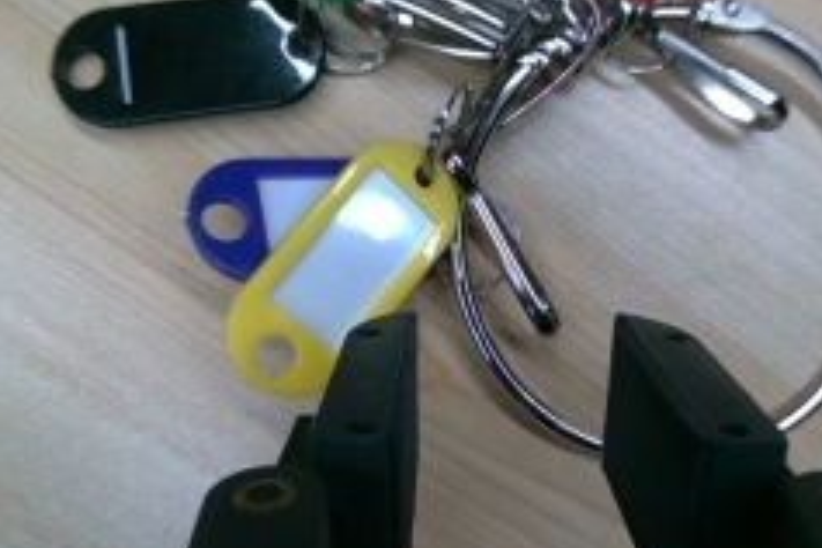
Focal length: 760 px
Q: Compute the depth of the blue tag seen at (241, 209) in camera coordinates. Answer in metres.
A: Approximately 0.137 metres.
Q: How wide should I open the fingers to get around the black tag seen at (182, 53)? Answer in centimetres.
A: Somewhere near 2.0 centimetres.
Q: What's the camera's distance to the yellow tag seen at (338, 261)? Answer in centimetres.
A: It's 13.3 centimetres away.
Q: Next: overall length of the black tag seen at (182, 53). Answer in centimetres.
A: Maybe 4.8 centimetres.
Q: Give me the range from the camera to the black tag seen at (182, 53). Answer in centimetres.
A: The camera is 13.2 centimetres from the black tag seen at (182, 53).
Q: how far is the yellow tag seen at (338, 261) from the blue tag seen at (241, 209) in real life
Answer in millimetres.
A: It's about 21 millimetres.
